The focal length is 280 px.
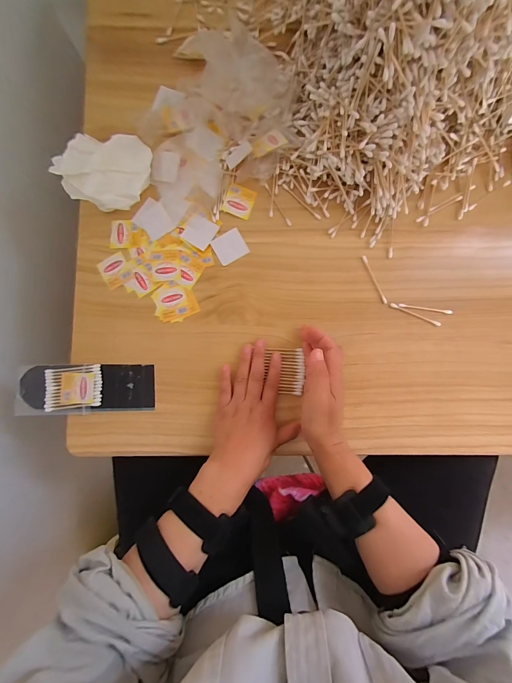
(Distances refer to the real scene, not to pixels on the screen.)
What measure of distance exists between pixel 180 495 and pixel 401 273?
0.389m

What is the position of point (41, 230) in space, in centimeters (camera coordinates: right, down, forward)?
(-40.9, -21.2, 52.8)

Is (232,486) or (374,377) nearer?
(232,486)

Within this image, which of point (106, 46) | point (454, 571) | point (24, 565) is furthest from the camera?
point (24, 565)

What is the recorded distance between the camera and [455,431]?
1.207ft

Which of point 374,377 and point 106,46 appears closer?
point 374,377

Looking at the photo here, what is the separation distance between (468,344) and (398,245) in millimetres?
163

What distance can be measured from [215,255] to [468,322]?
0.358 meters

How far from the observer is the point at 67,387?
360mm

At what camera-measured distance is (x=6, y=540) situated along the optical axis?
16.71 inches

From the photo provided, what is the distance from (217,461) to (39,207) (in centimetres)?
57.4

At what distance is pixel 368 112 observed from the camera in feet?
1.064

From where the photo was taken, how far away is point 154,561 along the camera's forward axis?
24.9cm

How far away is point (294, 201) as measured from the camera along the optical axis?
0.387m

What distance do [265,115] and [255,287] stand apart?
0.776 feet

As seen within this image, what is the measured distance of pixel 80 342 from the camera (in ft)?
1.191

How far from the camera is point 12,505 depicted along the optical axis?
42.5 cm

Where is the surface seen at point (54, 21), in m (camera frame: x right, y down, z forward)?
(-0.377, -0.599, 0.519)

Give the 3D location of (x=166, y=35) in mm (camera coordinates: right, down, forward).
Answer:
(-134, -457, 413)

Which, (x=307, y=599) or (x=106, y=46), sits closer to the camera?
(x=307, y=599)

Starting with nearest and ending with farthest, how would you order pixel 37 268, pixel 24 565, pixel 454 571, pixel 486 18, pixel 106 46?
pixel 454 571
pixel 486 18
pixel 106 46
pixel 24 565
pixel 37 268

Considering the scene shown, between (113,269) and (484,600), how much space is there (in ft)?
1.627

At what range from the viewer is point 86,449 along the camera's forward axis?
0.357 meters
